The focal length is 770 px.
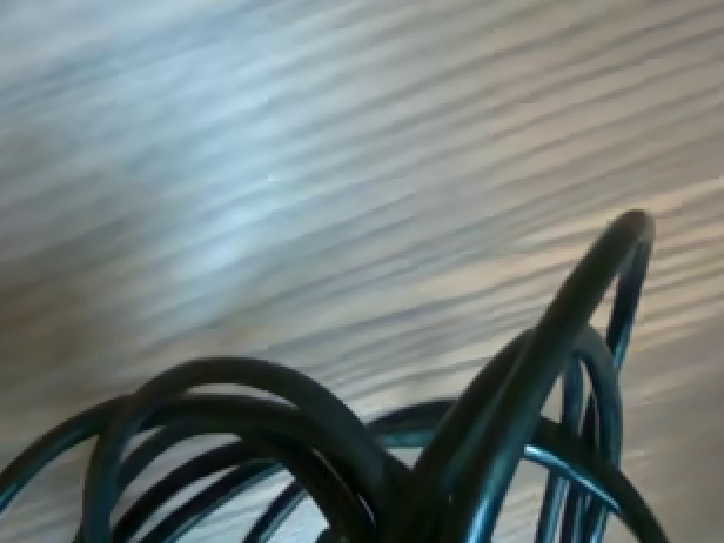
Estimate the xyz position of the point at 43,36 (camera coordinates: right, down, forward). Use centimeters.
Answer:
(-8.5, -6.3, 21.5)

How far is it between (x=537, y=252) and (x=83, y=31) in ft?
0.510

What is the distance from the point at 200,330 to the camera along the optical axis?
0.231 meters

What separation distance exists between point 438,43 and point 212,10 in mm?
71

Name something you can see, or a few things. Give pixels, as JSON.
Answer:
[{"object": "cords", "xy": [370, 464]}]

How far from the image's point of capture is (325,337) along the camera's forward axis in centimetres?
24.2

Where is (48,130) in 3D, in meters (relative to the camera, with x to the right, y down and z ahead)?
(-0.085, -0.038, 0.216)

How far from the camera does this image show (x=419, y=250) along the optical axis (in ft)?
0.819

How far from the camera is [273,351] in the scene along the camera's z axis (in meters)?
0.238

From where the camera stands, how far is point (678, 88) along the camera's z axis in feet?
0.902

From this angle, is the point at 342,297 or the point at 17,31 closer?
the point at 17,31

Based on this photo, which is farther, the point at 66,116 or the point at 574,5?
the point at 574,5

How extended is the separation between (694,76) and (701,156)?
3.0 centimetres

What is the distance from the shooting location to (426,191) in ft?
0.816

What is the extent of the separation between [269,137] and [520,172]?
0.086 metres

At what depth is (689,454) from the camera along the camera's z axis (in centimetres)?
28.7

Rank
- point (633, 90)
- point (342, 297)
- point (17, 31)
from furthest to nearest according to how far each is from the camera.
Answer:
point (633, 90), point (342, 297), point (17, 31)

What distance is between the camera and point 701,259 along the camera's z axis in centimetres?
28.2
